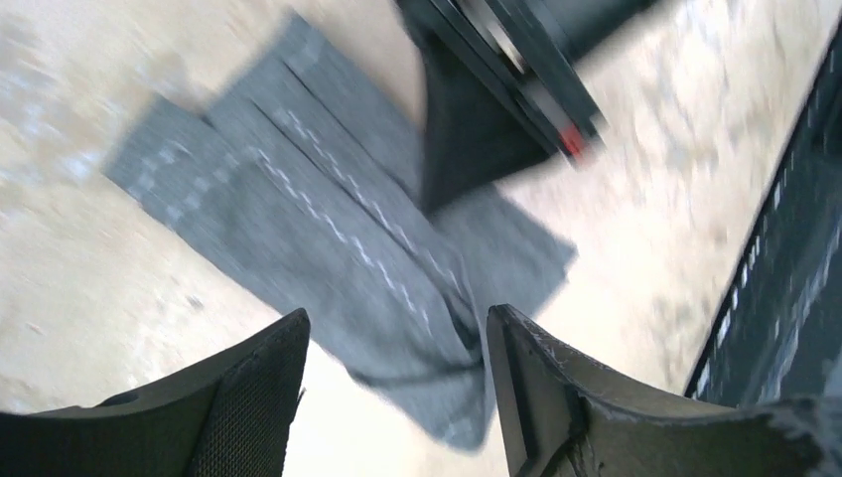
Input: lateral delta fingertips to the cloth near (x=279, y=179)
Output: 8.5cm to the left
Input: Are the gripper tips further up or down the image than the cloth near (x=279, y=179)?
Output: Down
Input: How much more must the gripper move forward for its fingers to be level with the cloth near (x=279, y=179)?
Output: About 12.9cm
